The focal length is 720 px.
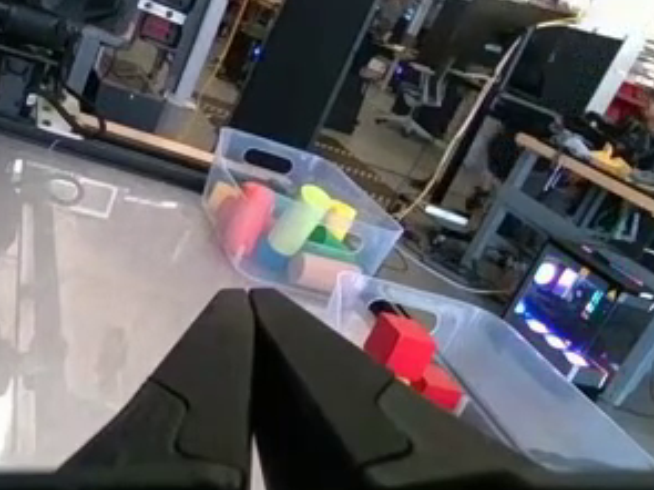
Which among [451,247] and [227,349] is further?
[451,247]

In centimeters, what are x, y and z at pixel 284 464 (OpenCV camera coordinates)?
(-0.5, 2.6, 8.8)

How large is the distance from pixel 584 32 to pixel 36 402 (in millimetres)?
4145

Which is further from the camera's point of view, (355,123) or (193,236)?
(355,123)

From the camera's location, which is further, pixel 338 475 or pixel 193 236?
pixel 193 236

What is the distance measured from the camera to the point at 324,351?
84 mm

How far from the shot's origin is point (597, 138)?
154.36 inches

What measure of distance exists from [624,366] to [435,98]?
2.209 metres

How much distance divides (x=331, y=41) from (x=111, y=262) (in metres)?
3.218

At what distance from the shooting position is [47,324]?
421 millimetres

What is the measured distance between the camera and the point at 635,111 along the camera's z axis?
4.142m

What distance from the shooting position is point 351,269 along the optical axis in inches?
25.58

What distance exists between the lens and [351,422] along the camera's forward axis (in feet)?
0.227

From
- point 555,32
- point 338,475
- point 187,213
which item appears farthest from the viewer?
point 555,32

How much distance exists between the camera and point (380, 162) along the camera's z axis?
5.117 m

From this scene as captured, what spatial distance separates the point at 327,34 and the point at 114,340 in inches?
131.53

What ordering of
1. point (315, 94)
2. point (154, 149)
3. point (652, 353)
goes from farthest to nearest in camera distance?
point (315, 94), point (652, 353), point (154, 149)

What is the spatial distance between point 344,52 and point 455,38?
1.225 metres

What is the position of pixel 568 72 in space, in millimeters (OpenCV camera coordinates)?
(1234, -915, 4065)

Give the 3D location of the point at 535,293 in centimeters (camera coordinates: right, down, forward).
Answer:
(91.8, 21.7, 355.2)

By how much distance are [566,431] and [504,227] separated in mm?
3733

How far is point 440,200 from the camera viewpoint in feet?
15.268

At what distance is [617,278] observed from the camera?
10.710 ft
